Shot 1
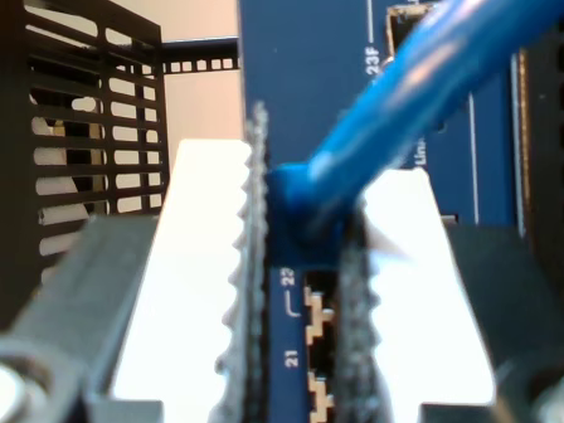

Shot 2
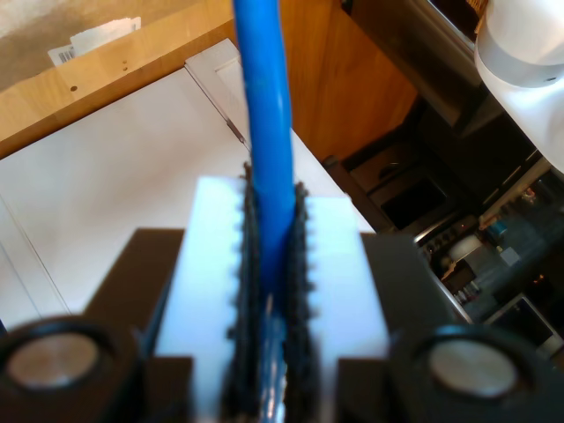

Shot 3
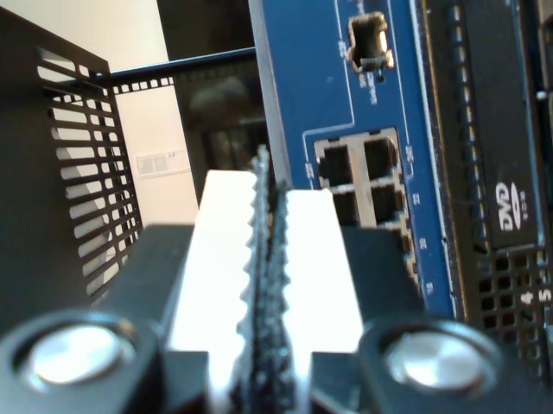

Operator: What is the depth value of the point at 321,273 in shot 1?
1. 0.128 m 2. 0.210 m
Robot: 1.
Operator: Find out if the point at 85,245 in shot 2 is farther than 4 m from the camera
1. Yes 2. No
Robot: 2.
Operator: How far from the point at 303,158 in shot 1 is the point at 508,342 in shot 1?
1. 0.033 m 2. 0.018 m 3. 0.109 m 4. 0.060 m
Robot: 4.
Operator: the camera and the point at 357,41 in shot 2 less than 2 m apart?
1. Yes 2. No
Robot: 2.
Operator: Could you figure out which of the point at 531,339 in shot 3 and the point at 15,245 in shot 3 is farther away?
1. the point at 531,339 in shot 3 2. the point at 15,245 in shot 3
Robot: 2.
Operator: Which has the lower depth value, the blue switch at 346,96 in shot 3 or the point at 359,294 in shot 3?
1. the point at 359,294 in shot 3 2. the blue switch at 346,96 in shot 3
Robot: 1.
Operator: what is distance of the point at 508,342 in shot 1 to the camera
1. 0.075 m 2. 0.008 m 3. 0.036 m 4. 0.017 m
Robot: 1.
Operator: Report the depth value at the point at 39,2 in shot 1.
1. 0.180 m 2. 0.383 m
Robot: 2.
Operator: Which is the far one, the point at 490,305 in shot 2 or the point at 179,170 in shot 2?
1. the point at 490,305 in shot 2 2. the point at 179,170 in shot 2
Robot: 1.
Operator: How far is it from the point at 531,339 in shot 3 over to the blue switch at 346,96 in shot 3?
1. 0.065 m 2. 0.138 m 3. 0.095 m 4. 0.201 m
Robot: 3.
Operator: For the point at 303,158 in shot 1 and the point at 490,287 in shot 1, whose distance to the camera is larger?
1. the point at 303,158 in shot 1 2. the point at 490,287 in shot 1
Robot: 1.
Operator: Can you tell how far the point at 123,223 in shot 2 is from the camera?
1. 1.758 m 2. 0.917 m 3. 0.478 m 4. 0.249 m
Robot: 1.
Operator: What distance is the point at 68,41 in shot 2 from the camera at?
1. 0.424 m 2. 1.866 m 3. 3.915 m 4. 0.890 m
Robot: 1.
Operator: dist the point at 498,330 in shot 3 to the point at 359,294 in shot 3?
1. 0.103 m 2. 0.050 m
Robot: 1.
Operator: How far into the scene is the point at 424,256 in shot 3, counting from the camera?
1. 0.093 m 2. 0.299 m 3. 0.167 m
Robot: 3.
